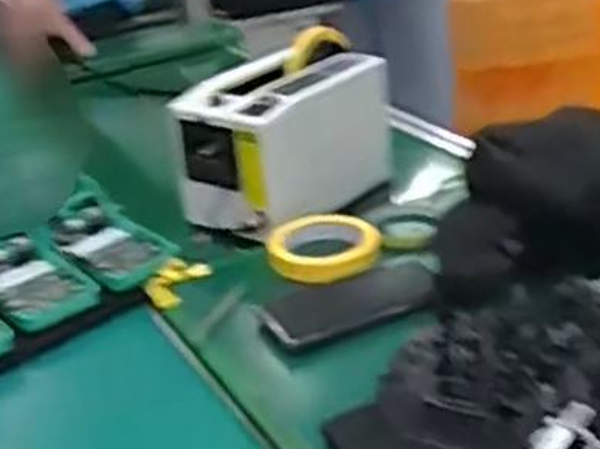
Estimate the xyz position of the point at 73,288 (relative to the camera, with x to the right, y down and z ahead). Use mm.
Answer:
(-211, 60, 898)

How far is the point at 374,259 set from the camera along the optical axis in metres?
0.893

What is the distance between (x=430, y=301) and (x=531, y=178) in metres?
0.151

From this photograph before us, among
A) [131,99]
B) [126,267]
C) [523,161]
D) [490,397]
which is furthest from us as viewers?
[131,99]

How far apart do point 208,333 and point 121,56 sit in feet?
3.455

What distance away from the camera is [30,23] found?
1.527 meters

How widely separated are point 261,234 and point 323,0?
1.289 meters

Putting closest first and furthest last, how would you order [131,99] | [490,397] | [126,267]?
[490,397] → [126,267] → [131,99]

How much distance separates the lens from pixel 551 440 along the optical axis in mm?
596

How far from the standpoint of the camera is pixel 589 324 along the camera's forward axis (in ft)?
2.127

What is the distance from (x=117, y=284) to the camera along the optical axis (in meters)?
0.901

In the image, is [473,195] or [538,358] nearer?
[538,358]

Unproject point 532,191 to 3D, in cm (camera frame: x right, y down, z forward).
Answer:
(20.9, -3.0, 82.8)

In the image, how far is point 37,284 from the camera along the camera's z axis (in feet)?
2.974

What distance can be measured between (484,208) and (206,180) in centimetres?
32.1

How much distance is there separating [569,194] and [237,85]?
398 mm

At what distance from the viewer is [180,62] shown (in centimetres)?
177.9

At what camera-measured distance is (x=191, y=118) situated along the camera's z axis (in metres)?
0.989

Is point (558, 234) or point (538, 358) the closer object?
point (538, 358)

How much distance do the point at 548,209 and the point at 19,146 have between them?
643 millimetres

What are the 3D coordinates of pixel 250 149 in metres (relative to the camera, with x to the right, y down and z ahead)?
(-0.051, -0.078, 0.977)

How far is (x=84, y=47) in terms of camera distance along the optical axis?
1598mm

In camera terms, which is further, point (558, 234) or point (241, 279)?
point (241, 279)
